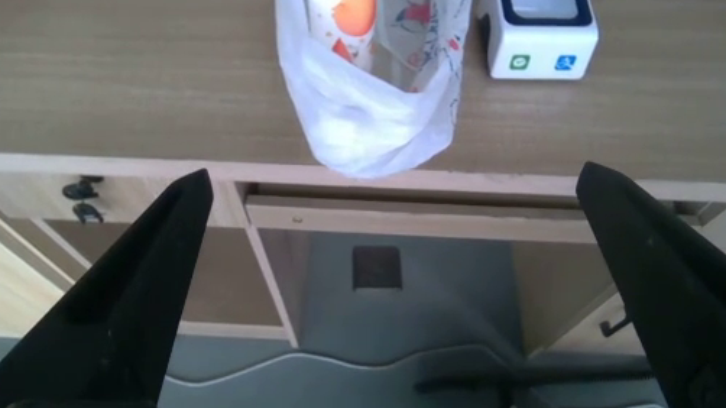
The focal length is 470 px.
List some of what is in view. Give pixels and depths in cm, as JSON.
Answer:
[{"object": "bag", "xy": [370, 107], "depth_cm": 33.0}]

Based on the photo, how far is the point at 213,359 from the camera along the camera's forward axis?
39.42 inches

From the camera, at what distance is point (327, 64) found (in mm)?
328

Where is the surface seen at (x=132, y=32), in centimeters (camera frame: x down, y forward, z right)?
(-18.3, 51.0, -24.8)

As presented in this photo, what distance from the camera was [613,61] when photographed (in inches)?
19.82

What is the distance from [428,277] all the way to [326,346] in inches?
11.00

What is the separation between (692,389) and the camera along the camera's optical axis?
0.287 ft

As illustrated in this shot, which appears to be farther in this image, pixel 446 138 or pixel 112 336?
pixel 446 138

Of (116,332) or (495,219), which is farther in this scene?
(495,219)

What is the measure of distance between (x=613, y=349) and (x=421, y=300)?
379 mm

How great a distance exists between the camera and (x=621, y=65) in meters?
0.501

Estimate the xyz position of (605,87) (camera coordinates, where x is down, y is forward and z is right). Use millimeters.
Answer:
(-113, 482, 236)

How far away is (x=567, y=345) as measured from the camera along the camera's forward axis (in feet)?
2.861

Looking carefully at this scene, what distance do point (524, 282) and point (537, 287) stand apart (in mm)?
83

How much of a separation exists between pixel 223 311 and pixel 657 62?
798mm

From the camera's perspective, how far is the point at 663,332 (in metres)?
0.096

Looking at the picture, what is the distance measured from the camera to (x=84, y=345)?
0.075 meters

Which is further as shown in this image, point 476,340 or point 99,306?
point 476,340
